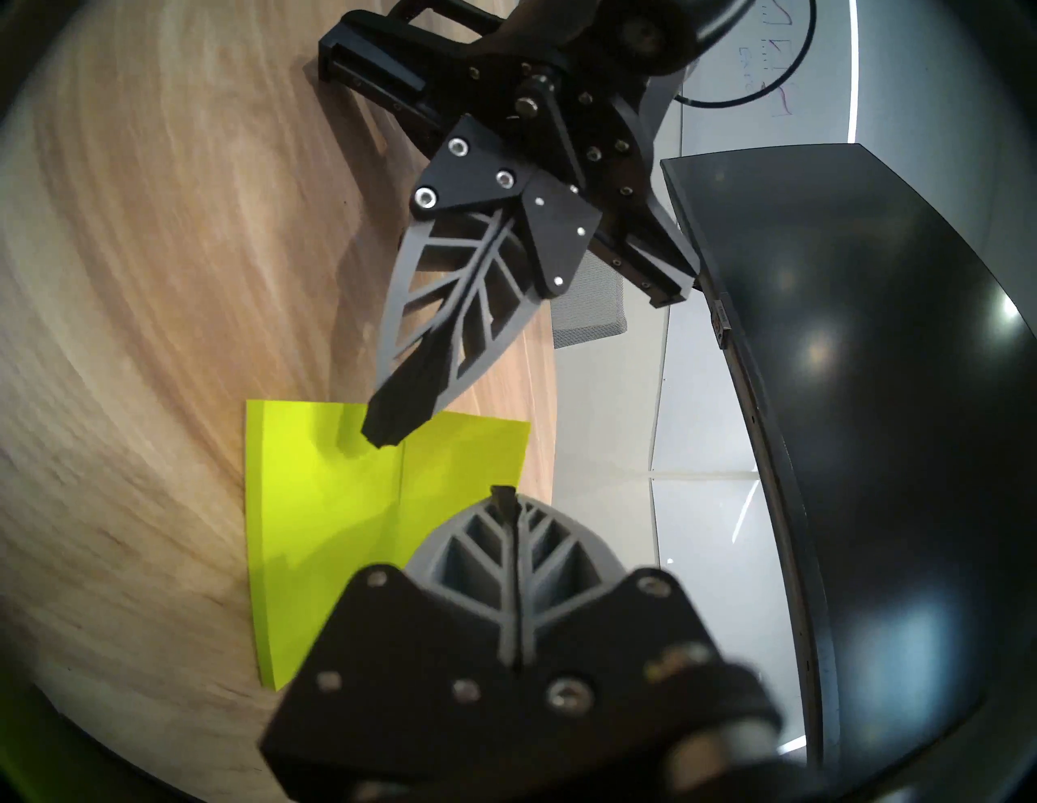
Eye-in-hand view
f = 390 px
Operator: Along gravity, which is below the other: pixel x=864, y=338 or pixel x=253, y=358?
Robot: pixel x=253, y=358
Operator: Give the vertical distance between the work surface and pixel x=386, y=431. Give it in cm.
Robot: approx. 2.8 cm
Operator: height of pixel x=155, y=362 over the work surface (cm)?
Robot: approx. 0.0 cm
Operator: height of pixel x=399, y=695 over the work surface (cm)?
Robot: approx. 5.8 cm
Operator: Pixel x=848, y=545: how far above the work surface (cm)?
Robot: approx. 24.9 cm
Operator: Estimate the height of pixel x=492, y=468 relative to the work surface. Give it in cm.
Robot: approx. 4.6 cm
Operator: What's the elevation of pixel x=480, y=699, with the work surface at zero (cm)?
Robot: approx. 6.9 cm
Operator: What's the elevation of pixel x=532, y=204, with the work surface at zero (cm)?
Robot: approx. 6.7 cm
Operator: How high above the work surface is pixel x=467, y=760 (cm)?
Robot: approx. 7.0 cm
